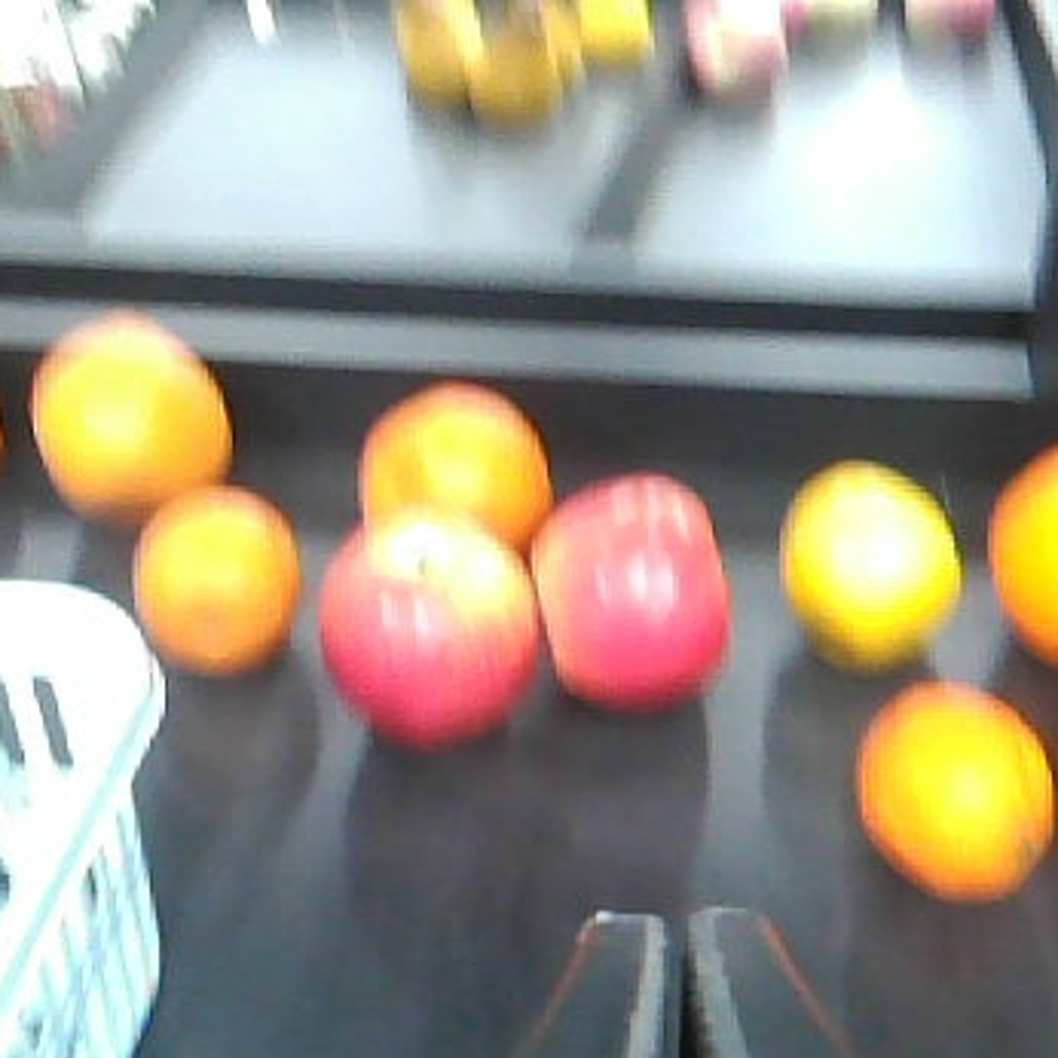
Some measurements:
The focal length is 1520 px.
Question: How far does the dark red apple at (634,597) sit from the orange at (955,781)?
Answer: around 0.153 m

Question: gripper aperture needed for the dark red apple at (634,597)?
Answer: around 0.079 m

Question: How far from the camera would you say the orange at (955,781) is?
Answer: around 0.565 m

